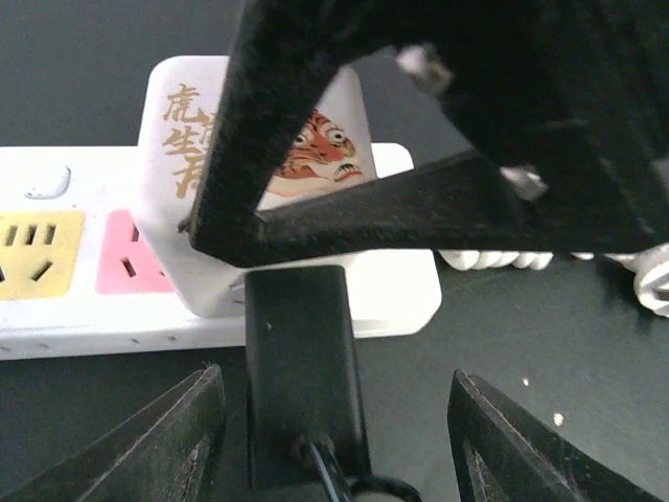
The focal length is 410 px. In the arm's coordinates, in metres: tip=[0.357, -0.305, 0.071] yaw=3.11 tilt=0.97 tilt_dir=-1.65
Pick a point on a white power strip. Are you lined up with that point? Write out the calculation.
White power strip: at (393, 284)
Going straight down, the gripper lands at: (338, 395)
Offset right in the image ≈ 0.023 m
Offset up in the image ≈ 0.046 m
Image right, in the arm's axes = (cos(yaw), sin(yaw)) = (cos(3.11), sin(3.11)) = (-1.000, 0.032)
Image up, in the arm's axes = (-sin(yaw), cos(yaw)) = (-0.032, -1.000)
Move = offset right × image right + offset up × image up = 0.023 × (-1.000, 0.032) + 0.046 × (-0.032, -1.000) = (-0.024, -0.045) m
Goal = tip + move = (0.357, -0.305) + (-0.024, -0.045) = (0.333, -0.350) m
Distance to move = √((-0.024)² + (-0.045)²) = 0.051 m
Lined up (within 0.02 m)? 0.051 ≥ 0.02, so no
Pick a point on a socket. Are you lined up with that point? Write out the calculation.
Socket: at (40, 241)
Going straight down, the gripper lands at: (338, 395)
Offset right in the image ≈ -0.102 m
Offset up in the image ≈ 0.054 m
Image right, in the arm's axes = (cos(yaw), sin(yaw)) = (cos(3.11), sin(3.11)) = (-1.000, 0.032)
Image up, in the arm's axes = (-sin(yaw), cos(yaw)) = (-0.032, -1.000)
Move = offset right × image right + offset up × image up = -0.102 × (-1.000, 0.032) + 0.054 × (-0.032, -1.000) = (0.100, -0.057) m
Goal = tip + move = (0.357, -0.305) + (0.100, -0.057) = (0.457, -0.362) m
Distance to move = √(0.100² + (-0.057)²) = 0.115 m
Lined up (within 0.02 m)? 0.115 ≥ 0.02, so no
